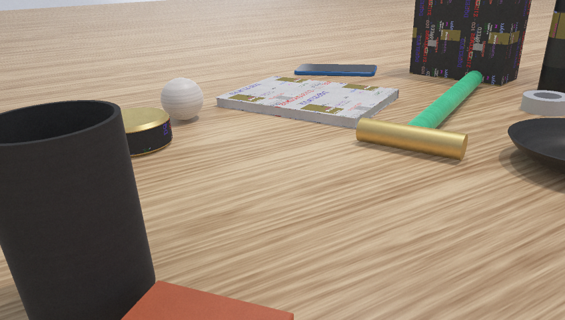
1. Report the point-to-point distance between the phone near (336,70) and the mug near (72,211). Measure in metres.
Roughly 0.648m
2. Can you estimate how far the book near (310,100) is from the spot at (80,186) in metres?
Roughly 0.418m
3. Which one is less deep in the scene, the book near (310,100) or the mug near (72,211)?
The mug
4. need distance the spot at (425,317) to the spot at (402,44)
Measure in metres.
Roughly 0.968m
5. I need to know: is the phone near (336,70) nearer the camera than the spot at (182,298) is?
No
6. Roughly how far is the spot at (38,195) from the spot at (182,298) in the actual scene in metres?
Roughly 0.086m
